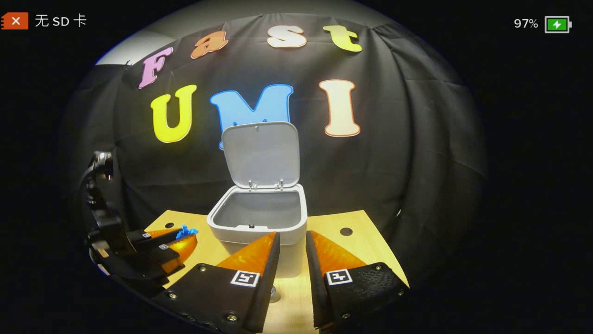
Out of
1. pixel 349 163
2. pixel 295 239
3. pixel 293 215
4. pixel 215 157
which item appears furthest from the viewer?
pixel 349 163

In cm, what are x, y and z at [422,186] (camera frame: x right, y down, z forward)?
(62.7, 8.9, 52.7)

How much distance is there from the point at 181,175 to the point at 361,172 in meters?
0.91

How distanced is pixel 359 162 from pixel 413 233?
0.55 m

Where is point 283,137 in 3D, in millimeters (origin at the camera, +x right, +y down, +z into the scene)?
(-28, -90, 349)

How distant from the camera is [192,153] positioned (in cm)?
56.6

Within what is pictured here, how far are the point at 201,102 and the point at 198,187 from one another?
1.511 feet

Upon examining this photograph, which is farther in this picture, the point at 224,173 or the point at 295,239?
the point at 224,173

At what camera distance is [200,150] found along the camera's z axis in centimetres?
56.9

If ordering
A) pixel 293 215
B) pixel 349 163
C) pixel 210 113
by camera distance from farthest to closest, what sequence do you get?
pixel 349 163, pixel 210 113, pixel 293 215

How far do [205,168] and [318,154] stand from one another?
1.722ft

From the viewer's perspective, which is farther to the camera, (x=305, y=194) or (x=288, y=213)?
(x=305, y=194)

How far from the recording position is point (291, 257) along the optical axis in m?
0.28

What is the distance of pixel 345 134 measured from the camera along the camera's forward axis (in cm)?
62.3

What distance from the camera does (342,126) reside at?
1.994 feet

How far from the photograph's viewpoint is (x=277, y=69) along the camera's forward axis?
486mm

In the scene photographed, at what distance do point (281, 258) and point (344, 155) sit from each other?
548 mm

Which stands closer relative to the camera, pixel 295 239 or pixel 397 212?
pixel 295 239

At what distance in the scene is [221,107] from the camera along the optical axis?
0.51 meters

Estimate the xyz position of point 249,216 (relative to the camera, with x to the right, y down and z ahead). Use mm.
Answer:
(-148, 166, 441)

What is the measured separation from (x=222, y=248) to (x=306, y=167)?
20.92 inches

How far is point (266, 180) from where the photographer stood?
0.40 meters

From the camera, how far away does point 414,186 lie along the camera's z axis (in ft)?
1.90
